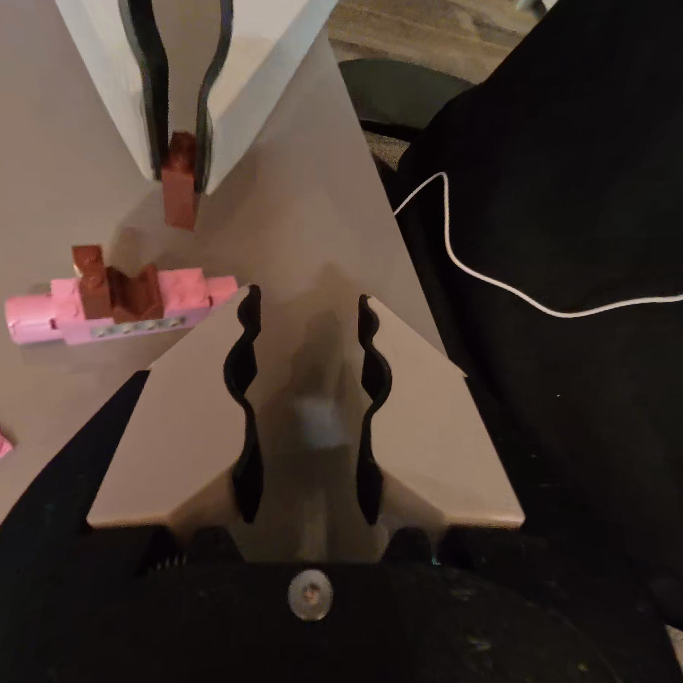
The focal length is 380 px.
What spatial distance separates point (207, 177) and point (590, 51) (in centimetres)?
20.3

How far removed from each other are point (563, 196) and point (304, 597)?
21.2 cm

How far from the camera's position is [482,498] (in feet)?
0.226

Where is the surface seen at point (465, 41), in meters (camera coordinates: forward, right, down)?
(1.891, 0.596, -1.474)

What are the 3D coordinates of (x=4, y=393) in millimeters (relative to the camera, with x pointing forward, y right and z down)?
(118, -110, 17)

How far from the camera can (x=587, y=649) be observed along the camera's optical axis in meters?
0.051

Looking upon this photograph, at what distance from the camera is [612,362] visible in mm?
176

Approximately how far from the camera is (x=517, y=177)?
0.210 metres

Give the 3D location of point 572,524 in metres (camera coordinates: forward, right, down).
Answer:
(0.066, 0.037, 0.030)

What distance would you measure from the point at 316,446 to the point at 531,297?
0.131 metres

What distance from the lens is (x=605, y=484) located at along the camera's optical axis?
180 millimetres

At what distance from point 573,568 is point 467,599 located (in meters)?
0.020

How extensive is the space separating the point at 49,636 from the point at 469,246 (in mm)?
226

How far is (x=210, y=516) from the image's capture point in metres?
0.065

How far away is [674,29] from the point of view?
0.539ft

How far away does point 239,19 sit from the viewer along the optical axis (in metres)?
0.068

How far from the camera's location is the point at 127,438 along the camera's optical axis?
7.4 cm

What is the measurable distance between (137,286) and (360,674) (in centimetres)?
12.6
